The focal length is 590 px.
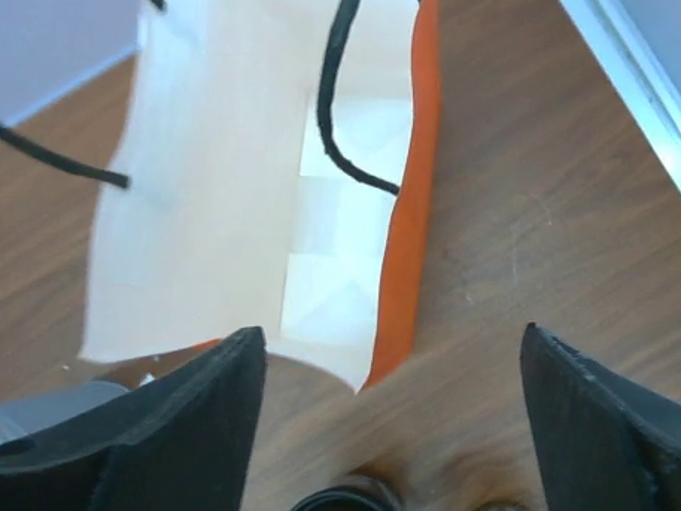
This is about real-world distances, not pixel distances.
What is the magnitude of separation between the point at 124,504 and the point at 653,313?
454 millimetres

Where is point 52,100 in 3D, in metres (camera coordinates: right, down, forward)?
(-0.259, -0.140, 0.556)

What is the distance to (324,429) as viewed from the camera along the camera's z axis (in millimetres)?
476

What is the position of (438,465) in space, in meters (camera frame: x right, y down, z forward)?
(0.078, 0.167, 0.456)

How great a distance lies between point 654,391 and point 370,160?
29.3cm

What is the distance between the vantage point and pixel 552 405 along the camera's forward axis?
0.379ft

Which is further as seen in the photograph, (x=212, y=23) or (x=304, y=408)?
(x=304, y=408)

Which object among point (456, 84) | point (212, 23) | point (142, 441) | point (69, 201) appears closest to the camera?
point (142, 441)

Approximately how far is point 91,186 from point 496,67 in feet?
1.201

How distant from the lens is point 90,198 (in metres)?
0.537

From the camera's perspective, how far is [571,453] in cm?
10.2

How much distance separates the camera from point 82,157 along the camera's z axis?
0.544 m

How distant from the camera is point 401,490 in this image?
460 mm

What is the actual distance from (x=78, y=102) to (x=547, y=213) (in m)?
0.424

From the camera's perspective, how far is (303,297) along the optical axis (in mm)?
489

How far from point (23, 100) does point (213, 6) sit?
342mm

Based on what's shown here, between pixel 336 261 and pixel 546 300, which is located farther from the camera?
pixel 336 261

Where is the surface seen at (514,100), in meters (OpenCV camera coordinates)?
(0.144, -0.128, 0.476)

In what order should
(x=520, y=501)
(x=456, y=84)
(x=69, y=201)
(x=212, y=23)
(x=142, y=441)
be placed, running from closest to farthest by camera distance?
1. (x=142, y=441)
2. (x=212, y=23)
3. (x=520, y=501)
4. (x=456, y=84)
5. (x=69, y=201)

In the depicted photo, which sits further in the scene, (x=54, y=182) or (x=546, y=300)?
(x=54, y=182)

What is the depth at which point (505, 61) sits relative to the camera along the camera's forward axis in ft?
1.577

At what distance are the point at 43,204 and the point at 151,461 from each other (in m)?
0.524

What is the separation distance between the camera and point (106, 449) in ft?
0.247
